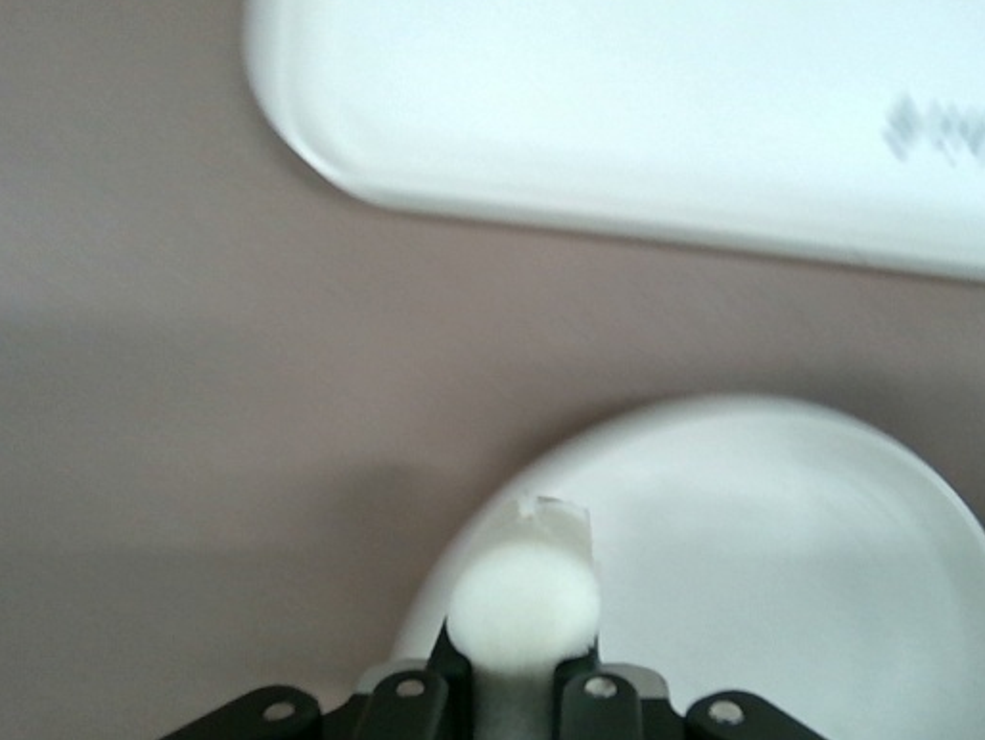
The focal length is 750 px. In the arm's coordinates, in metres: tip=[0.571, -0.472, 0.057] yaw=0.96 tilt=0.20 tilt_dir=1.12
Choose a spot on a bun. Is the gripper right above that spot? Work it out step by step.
Bun: pixel (524, 604)
Spot straight below the gripper: (522, 662)
Gap right in the image ≈ -0.005 m
Gap up in the image ≈ 0.027 m
Image right, in the arm's axes = (cos(yaw), sin(yaw)) = (cos(0.96), sin(0.96)) = (0.574, 0.819)
Image up, in the arm's axes = (-sin(yaw), cos(yaw)) = (-0.819, 0.574)
Move = gap right * image right + gap up * image up = -0.005 * (0.574, 0.819) + 0.027 * (-0.819, 0.574) = (-0.025, 0.011) m
Target = tip + move = (0.571, -0.472) + (-0.025, 0.011) = (0.546, -0.461) m
Length of the move = sqrt((-0.025)^2 + 0.011^2) = 0.027 m
Lined up (within 0.02 m)? 0.027 >= 0.02, so no
